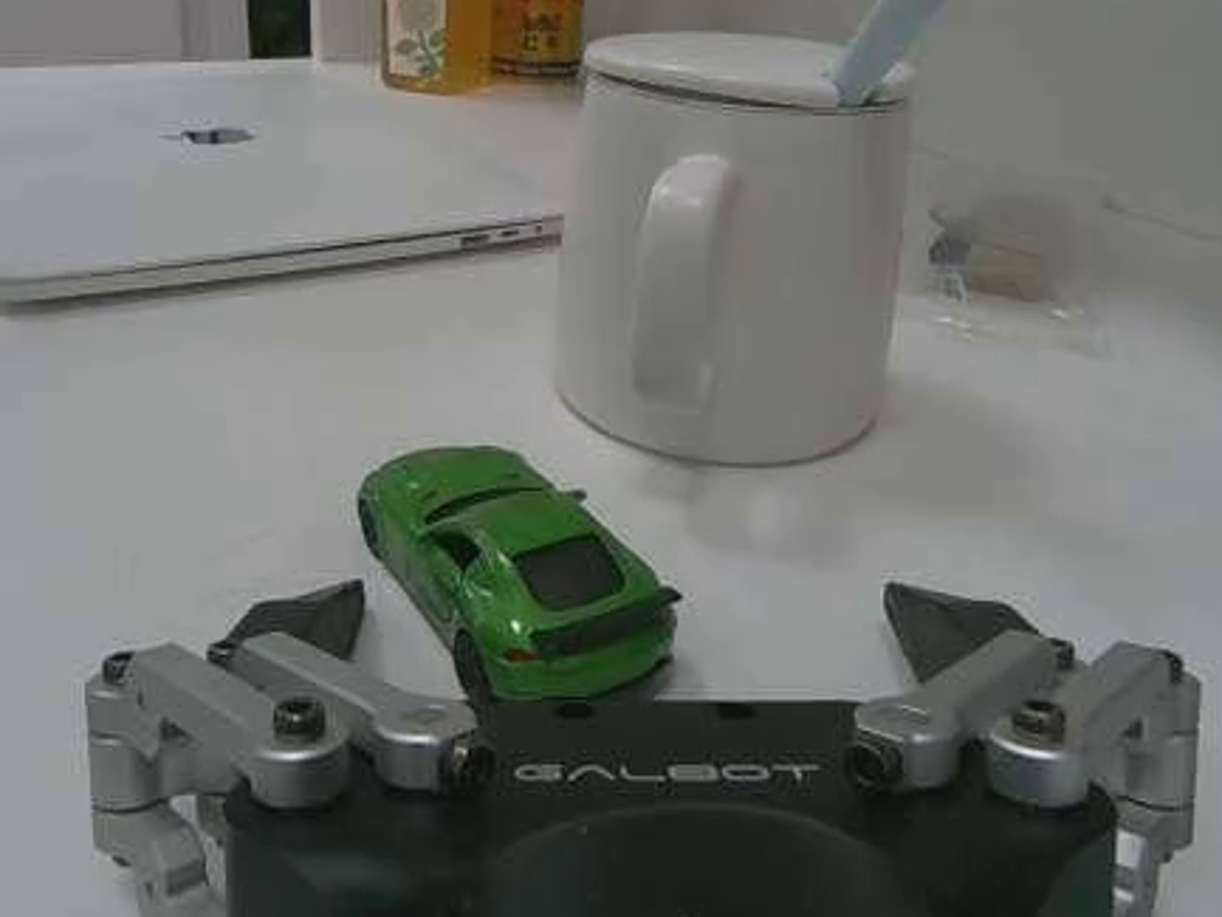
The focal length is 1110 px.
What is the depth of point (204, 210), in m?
0.410
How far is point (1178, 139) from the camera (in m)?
0.509
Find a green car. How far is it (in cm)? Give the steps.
Position in the image: (546, 610)
Edges: (433, 626), (590, 516)
Apparent size = √((590 − 433)² + (626 − 516)²) = 192 px
Physical size ≈ 3.5 cm
Depth = focal length × physical size / apparent size = 1110 × 3.5 / 192 = 20.2 cm
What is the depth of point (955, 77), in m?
0.611
